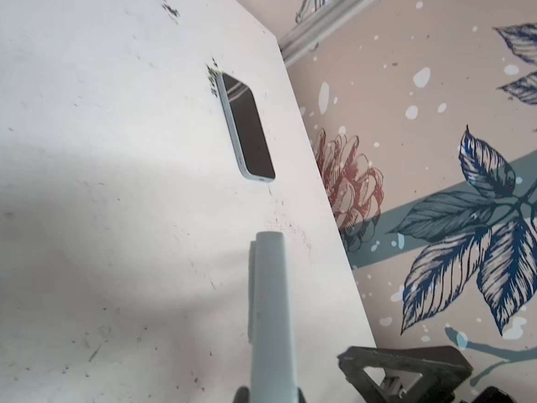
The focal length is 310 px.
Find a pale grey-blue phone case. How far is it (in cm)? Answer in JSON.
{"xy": [272, 318], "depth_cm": 8.2}
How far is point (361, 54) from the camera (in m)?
0.664
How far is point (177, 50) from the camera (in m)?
0.386
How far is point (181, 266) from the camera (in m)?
0.282
